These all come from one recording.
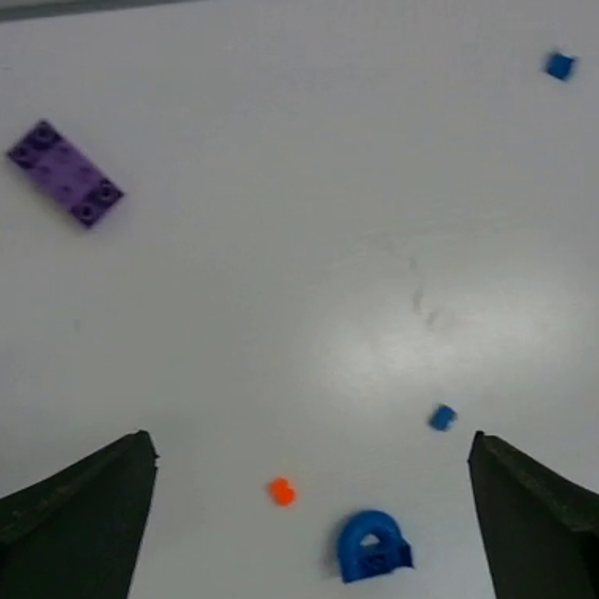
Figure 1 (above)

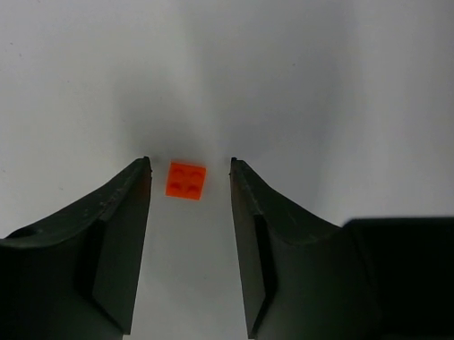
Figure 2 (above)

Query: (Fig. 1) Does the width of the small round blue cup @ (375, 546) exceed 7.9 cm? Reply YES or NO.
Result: NO
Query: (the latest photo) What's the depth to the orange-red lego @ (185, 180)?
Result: That's 15.7 cm.
